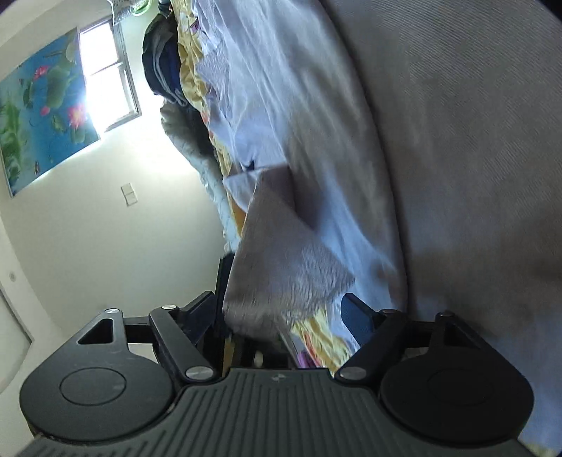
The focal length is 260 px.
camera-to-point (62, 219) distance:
1.66 m
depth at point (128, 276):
1.99 m
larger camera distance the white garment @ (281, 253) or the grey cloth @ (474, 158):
the white garment
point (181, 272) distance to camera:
2.15 m
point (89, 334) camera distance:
0.06 m
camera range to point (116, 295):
1.99 m
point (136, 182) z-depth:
1.83 m
